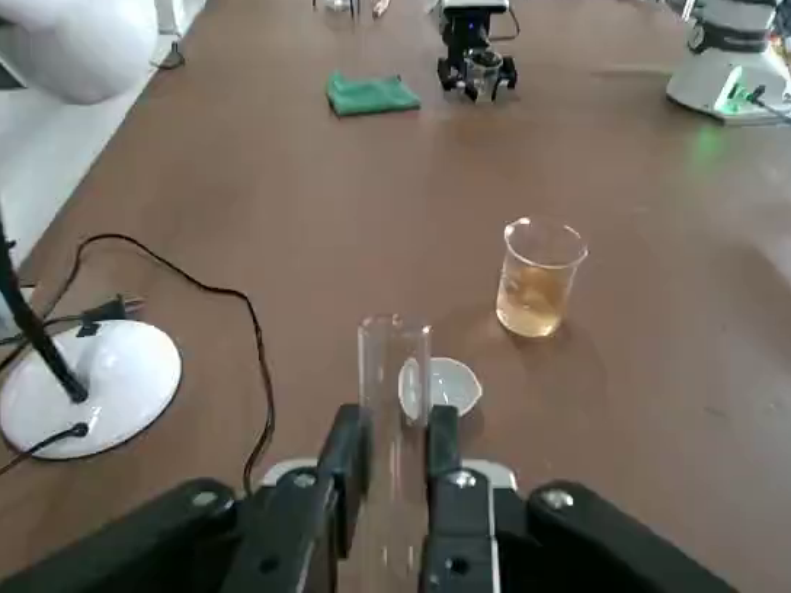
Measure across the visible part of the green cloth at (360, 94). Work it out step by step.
Actual span ≈ 14.4 cm
Edge pixels: (327, 94), (413, 94)
Apparent span = 413 - 327 = 86 px
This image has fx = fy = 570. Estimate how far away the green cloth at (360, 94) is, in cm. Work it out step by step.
Depth = focal length · actual span / apparent span = 570 · 14.4 / 86 = 95.4 cm
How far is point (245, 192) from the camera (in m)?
0.726
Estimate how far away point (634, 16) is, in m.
1.420
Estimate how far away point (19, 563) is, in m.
0.377
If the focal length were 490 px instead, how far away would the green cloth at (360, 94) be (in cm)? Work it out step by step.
Depth = focal length · actual span / apparent span = 490 · 14.4 / 86 = 82.0 cm
